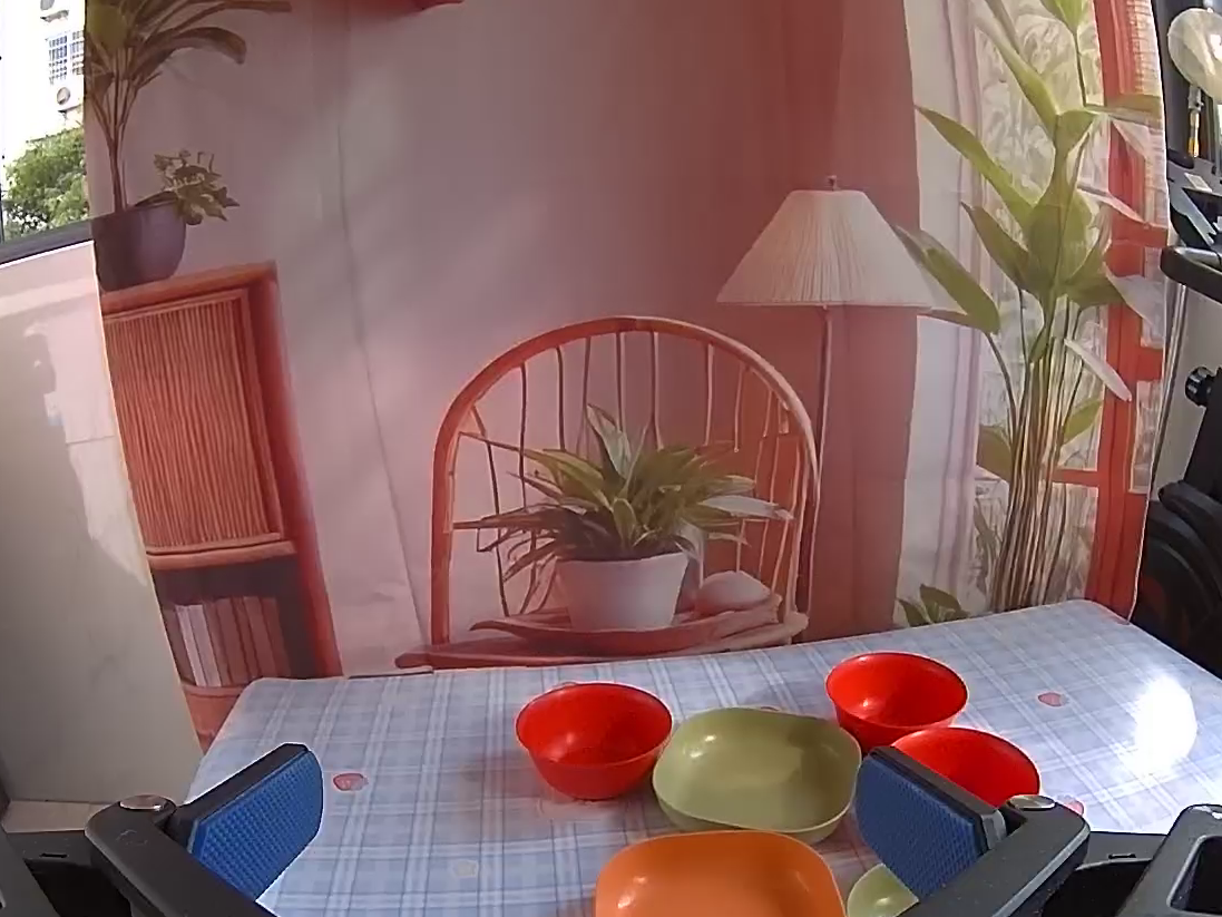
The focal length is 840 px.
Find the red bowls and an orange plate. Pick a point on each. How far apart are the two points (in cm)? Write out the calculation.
Red bowls: at (594, 737), depth ≈ 66.1 cm
Orange plate: at (721, 903), depth ≈ 49.5 cm
Gap across the image ≈ 10.9 cm
Depth gap = 66.1 - 49.5 = 16.6 cm
Straight-line distance = √(gap across the image² + depth gap²) = √(10.9² + 16.6²) = 19.9 cm
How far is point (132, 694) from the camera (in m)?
1.306
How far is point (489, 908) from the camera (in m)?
0.509
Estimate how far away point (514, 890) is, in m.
0.526
